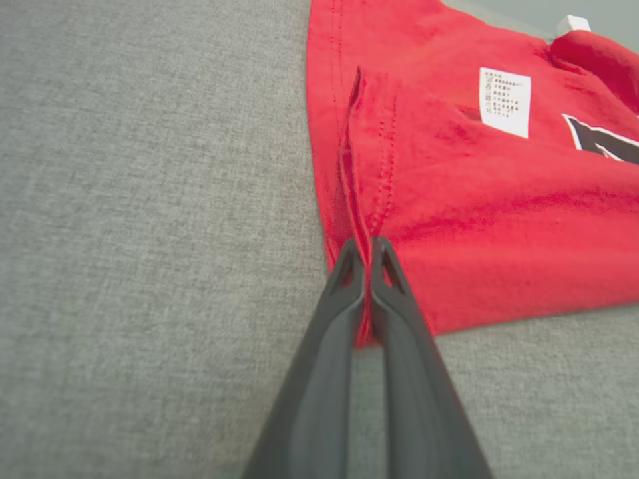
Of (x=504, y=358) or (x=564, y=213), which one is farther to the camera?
(x=564, y=213)

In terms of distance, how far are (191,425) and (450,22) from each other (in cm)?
24.5

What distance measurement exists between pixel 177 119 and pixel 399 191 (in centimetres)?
8.8

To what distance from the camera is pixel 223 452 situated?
0.083m

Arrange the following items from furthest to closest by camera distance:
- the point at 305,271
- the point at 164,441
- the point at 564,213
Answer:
the point at 564,213 → the point at 305,271 → the point at 164,441

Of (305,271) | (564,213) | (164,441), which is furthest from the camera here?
(564,213)

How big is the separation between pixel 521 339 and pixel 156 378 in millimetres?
112

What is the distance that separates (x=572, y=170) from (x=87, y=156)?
0.188m

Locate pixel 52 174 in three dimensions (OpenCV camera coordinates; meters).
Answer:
(-0.084, -0.021, 0.109)

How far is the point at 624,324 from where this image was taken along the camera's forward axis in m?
0.113

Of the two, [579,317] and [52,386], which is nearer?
[52,386]

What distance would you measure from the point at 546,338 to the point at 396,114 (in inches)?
4.08

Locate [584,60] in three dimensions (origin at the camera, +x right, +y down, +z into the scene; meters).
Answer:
(0.189, -0.128, 0.203)

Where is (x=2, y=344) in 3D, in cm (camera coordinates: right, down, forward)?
(-7.9, 2.6, 8.6)

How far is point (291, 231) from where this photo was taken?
4.38 inches

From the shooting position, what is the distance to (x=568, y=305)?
0.111 m

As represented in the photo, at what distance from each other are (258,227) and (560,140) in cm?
16.5

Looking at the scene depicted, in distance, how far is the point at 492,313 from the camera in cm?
10.8

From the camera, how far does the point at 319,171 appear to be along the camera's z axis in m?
0.124

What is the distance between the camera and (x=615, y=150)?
15.7cm

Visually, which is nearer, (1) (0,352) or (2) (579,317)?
(1) (0,352)

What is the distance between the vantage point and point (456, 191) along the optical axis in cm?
11.5

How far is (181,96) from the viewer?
133 mm
